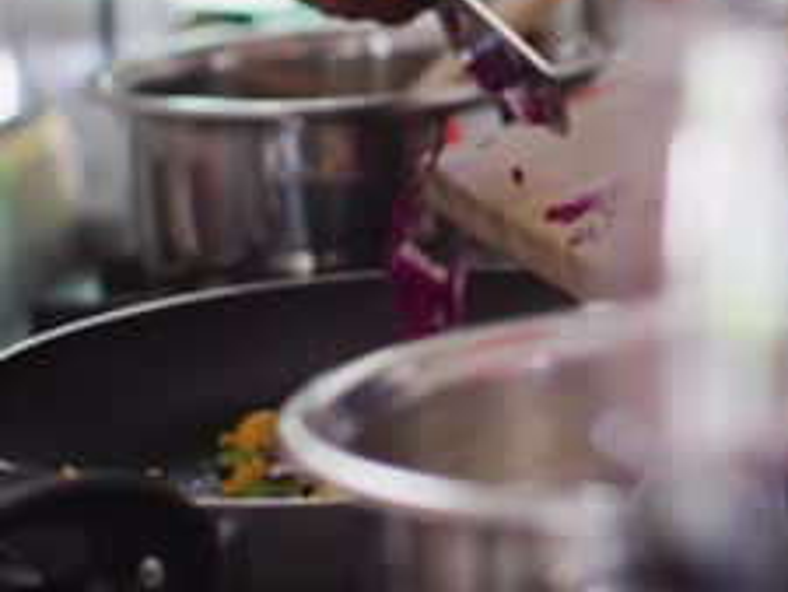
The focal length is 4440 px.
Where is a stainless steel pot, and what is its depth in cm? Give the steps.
Position in the image: (274, 152)
Edges: (134, 194), (478, 92)
Span in the image = √((478 − 134)² + (194 − 92)²) = 359 px
Actual span ≈ 17.0 cm
Depth = focal length × actual span / span in the image = 4440 × 17.0 / 359 = 210.3 cm
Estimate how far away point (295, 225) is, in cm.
211.4
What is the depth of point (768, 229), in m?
1.263
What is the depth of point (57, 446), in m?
1.846
